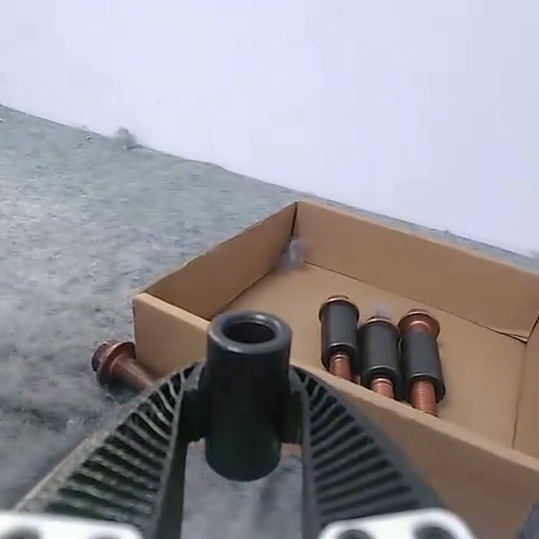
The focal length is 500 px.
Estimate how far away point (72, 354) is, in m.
0.226
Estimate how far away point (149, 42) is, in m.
0.500
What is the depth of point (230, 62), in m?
0.470
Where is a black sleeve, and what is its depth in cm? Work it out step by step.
Location: (245, 386)
Edges: (242, 481), (246, 311)
Span in pixels = sqrt((246 - 242)^2 + (481 - 311)^2) = 170 px
Real span ≈ 3.8 cm
Distance = focal length * real span / span in pixels = 500 * 3.8 / 170 = 11.2 cm
